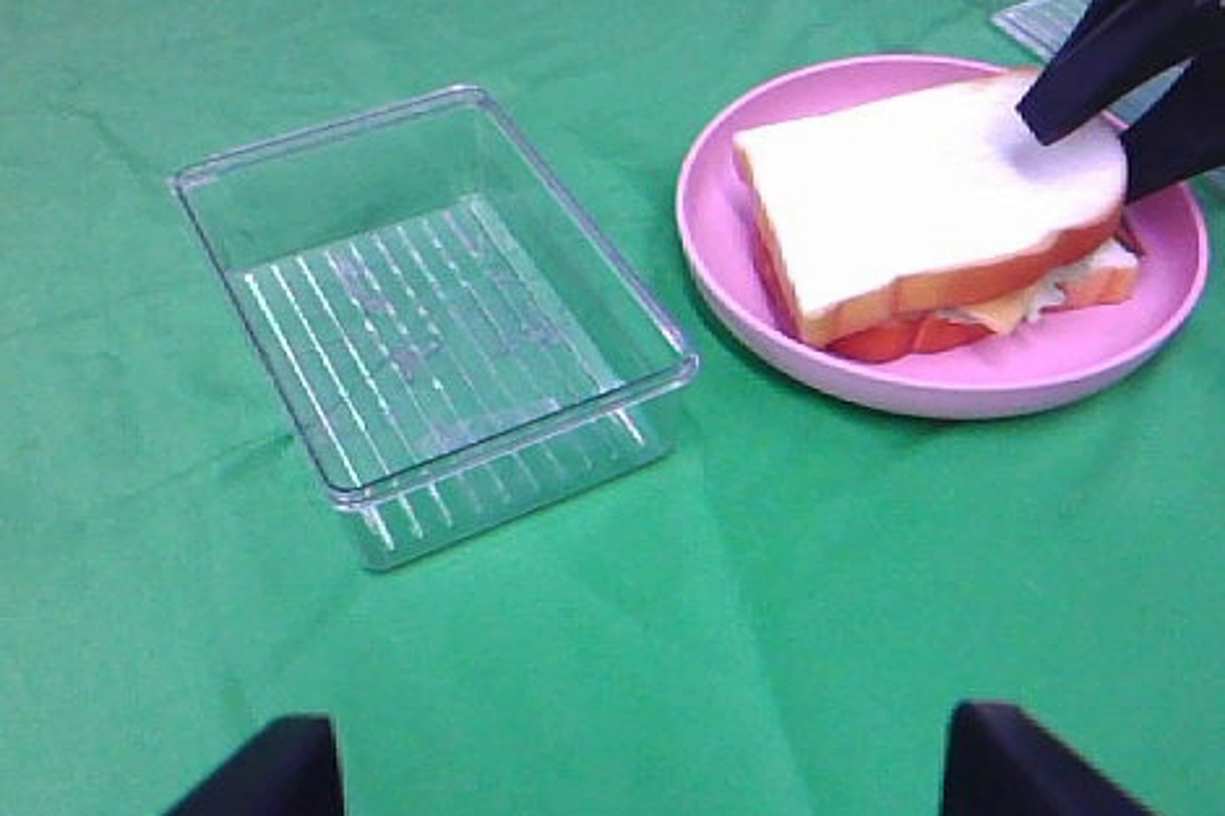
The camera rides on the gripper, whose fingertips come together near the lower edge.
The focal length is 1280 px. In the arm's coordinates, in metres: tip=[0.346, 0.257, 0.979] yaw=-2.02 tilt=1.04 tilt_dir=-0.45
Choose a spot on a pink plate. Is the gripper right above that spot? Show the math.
Pink plate: at (1067, 355)
Where the gripper would land: below the picture
Gap right in the picture ≈ 0.177 m
Gap up in the picture ≈ 0.294 m
Picture right, in the arm's axes = (cos(yaw), sin(yaw)) = (cos(-2.02), sin(-2.02)) = (-0.434, -0.901)
Picture up, in the arm's axes = (-sin(yaw), cos(yaw)) = (0.901, -0.434)
Move = gap right × picture right + gap up × picture up = 0.177 × (-0.434, -0.901) + 0.294 × (0.901, -0.434) = (0.188, -0.287) m
Target = tip + move = (0.346, 0.257) + (0.188, -0.287) = (0.534, -0.030) m
Length of the move = √(0.188² + (-0.287)²) = 0.343 m
Lined up (within 0.02 m)? 0.343 ≥ 0.02, so no
